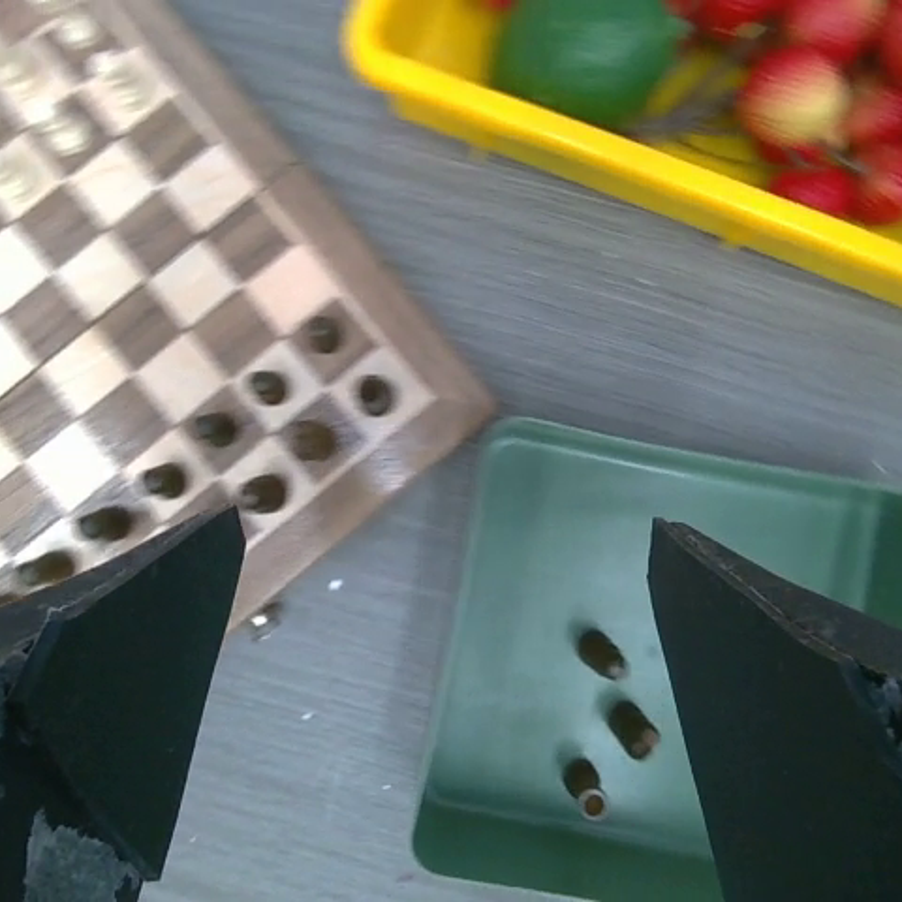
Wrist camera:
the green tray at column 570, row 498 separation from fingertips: 8.0 in
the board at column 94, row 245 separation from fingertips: 10.1 in
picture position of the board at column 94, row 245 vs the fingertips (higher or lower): higher
